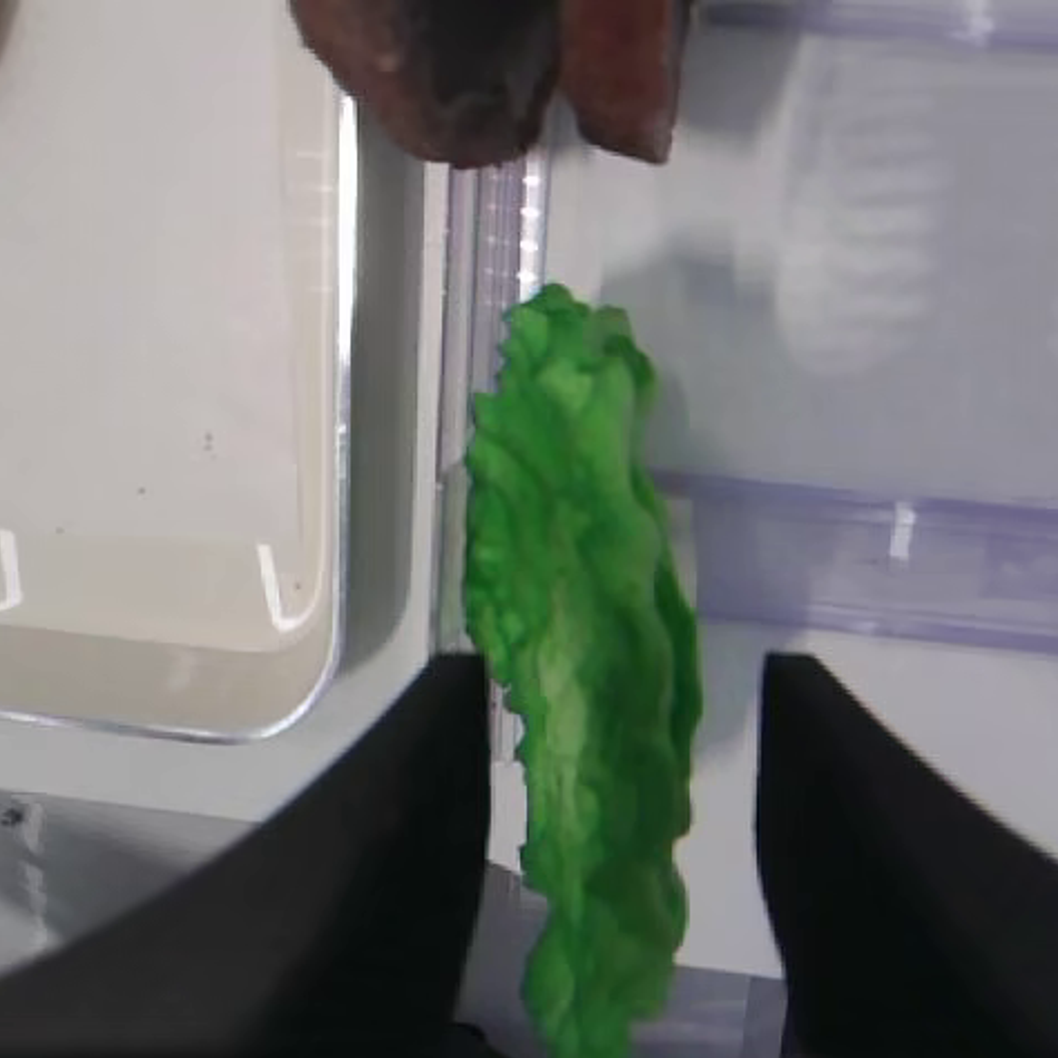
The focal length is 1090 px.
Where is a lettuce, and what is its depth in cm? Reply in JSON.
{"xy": [585, 739], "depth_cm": 16.7}
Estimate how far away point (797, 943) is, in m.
0.103
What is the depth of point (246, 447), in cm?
24.6
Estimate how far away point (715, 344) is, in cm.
23.6
